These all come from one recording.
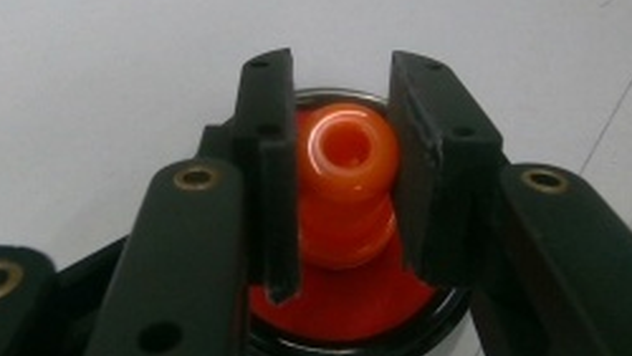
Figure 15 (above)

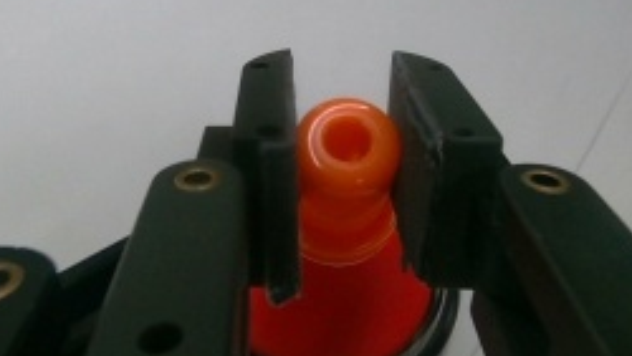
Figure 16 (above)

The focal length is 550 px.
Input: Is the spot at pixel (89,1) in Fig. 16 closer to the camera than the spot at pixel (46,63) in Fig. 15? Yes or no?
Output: no
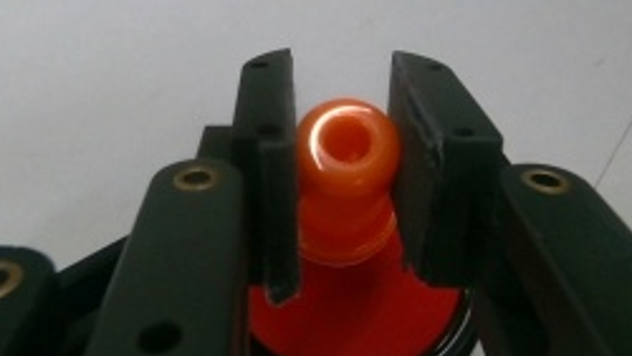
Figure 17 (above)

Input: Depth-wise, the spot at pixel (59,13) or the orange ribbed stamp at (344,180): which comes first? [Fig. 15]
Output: orange ribbed stamp at (344,180)
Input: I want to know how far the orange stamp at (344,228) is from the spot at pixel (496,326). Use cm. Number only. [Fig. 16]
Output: 3.2
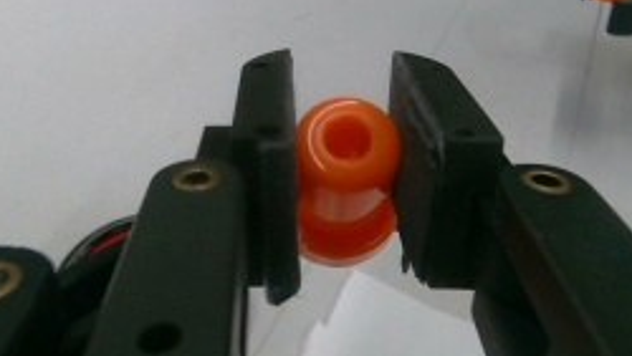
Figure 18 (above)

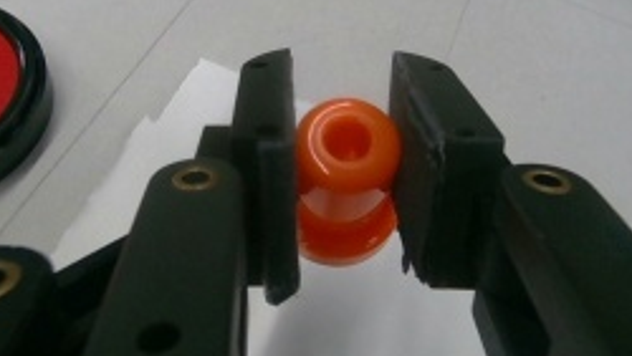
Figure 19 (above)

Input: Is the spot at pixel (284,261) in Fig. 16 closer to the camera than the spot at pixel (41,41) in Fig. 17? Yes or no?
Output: yes
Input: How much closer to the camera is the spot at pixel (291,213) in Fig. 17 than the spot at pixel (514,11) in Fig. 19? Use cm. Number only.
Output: 13.7
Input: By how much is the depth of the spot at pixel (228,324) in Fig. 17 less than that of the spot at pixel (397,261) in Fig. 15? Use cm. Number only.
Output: 5.5
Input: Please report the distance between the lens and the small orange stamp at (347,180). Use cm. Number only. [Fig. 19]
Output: 9.5
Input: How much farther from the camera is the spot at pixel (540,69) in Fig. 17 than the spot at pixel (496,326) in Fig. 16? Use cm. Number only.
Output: 10.2
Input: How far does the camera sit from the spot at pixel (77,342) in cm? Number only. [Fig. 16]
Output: 6.4
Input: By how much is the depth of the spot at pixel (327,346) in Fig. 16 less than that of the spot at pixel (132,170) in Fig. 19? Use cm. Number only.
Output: 3.1
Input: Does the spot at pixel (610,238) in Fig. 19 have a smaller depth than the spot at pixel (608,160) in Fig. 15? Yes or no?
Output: yes
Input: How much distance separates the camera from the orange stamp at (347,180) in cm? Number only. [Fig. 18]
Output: 9.6
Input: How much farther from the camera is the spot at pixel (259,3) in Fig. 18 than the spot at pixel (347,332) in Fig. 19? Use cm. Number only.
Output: 20.5
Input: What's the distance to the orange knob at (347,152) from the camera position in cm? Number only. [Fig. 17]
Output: 10.2
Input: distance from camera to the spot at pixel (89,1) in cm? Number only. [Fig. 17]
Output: 17.5
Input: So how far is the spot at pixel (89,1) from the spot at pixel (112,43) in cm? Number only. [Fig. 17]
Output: 2.2
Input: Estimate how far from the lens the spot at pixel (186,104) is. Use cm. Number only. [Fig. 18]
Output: 27.6
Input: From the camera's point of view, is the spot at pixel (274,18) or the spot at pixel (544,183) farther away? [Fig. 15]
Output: spot at pixel (274,18)
